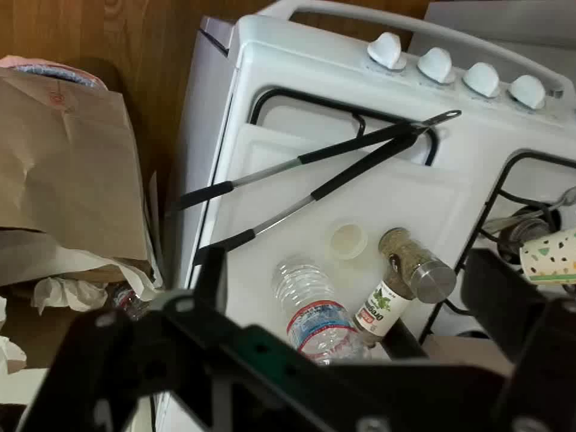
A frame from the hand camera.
Input: How far away from the viewer does the patterned cup at x=572, y=252 sit? A rough figure will do.
Output: It's roughly 57cm from the lens.
Input: Next, the distance between the brown paper bag at x=53, y=174 and the patterned cup at x=572, y=252. A rough figure will do.
Output: About 67cm.
Input: What's the distance to the brown paper bag at x=53, y=174 from the camera position? A rough figure will do.
Output: The camera is 58cm from the brown paper bag at x=53, y=174.
Input: Please tell me the depth of pixel x=86, y=49 as seen from the camera. A rough figure will do.
Output: 114cm, roughly.
